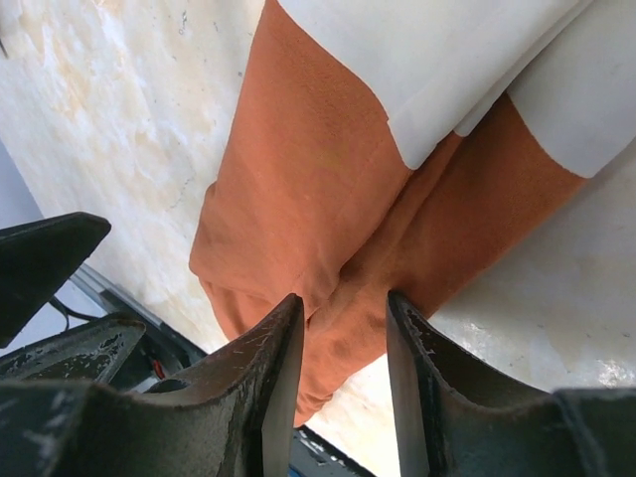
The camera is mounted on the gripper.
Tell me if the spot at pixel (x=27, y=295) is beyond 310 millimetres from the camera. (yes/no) no
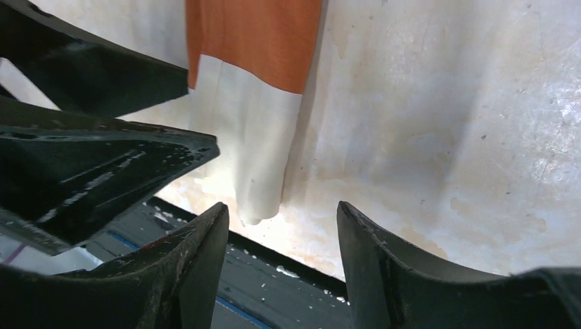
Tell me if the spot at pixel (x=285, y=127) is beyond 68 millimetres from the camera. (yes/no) yes
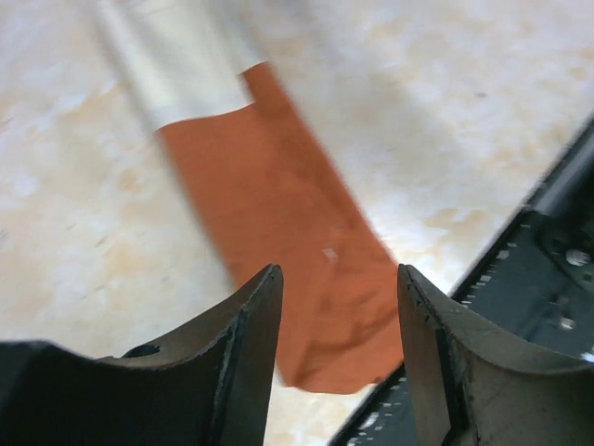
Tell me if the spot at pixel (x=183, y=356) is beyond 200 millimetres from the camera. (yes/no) no
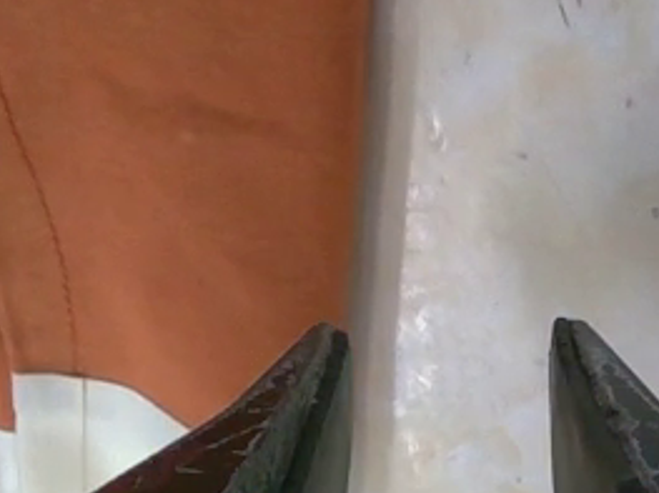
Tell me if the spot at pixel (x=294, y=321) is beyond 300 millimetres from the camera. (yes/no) no
